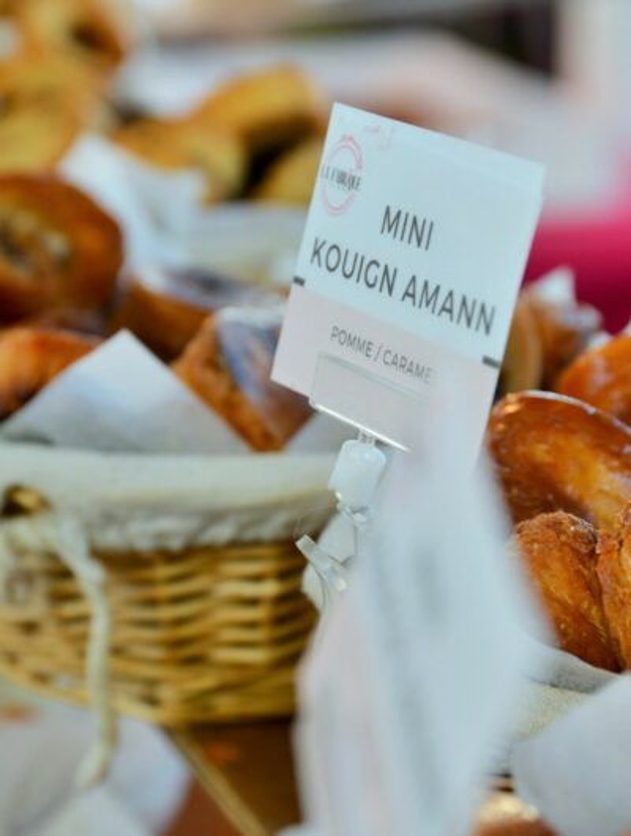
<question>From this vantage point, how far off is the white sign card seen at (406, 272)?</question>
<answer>62.6 centimetres</answer>
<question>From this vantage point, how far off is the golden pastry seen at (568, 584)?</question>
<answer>65.9 centimetres</answer>
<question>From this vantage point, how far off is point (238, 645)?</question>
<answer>87.4 centimetres</answer>
